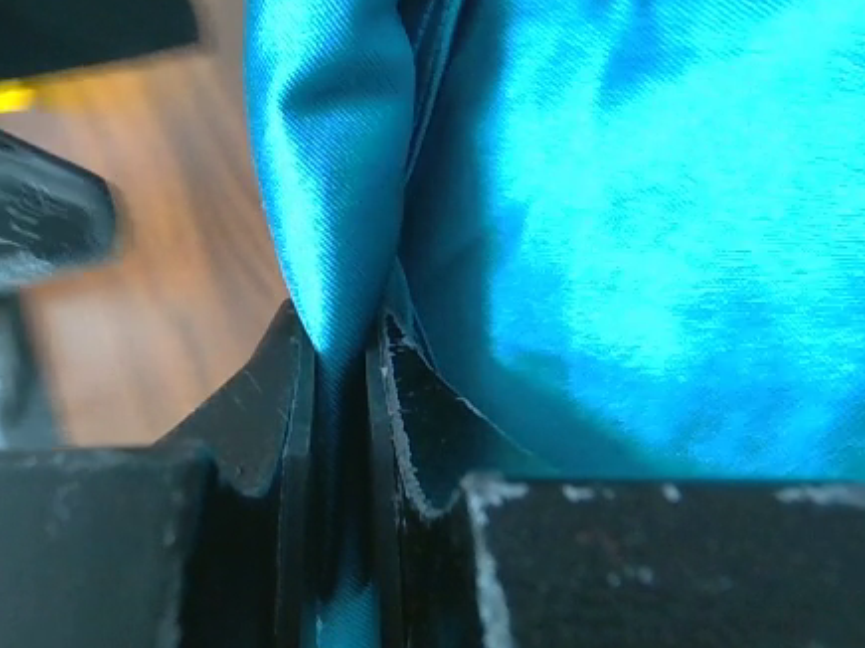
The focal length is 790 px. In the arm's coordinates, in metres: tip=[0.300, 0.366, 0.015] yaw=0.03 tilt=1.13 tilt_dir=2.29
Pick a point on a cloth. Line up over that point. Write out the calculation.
Cloth: at (609, 58)
Where the gripper would land: (378, 309)
Gap right in the picture: about 0.053 m
Gap up in the picture: about 0.043 m
Picture right, in the arm's axes = (cos(yaw), sin(yaw)) = (cos(0.03), sin(0.03)) = (1.000, 0.030)
Picture up, in the arm's axes = (-sin(yaw), cos(yaw)) = (-0.030, 1.000)
Move = gap right * picture right + gap up * picture up = 0.053 * (1.000, 0.030) + 0.043 * (-0.030, 1.000) = (0.052, 0.045) m
Goal = tip + move = (0.300, 0.366) + (0.052, 0.045) = (0.352, 0.411) m
Distance to move = sqrt(0.052^2 + 0.045^2) = 0.069 m
Already lined up (within 0.02 m)? 0.069 >= 0.02, so no
